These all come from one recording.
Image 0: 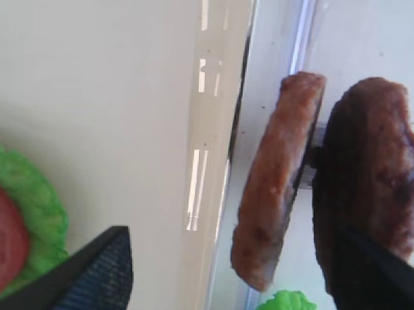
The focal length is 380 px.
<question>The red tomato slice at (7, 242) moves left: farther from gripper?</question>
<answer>yep</answer>
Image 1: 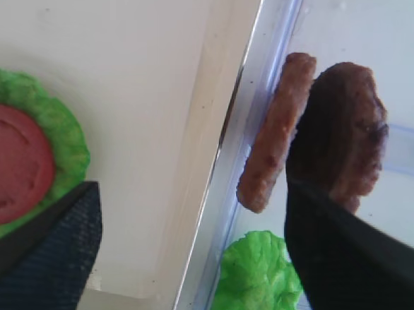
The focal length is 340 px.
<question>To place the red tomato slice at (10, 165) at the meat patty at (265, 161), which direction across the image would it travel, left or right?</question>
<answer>right</answer>
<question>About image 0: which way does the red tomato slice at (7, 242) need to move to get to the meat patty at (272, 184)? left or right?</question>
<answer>right</answer>
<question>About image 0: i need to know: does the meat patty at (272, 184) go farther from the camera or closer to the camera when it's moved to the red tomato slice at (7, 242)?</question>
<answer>farther</answer>
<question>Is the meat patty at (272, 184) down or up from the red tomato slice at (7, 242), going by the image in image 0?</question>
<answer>up</answer>
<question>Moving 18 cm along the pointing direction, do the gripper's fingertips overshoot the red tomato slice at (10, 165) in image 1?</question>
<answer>yep</answer>
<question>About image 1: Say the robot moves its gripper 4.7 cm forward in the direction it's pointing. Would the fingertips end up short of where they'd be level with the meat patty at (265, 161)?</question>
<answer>nope</answer>
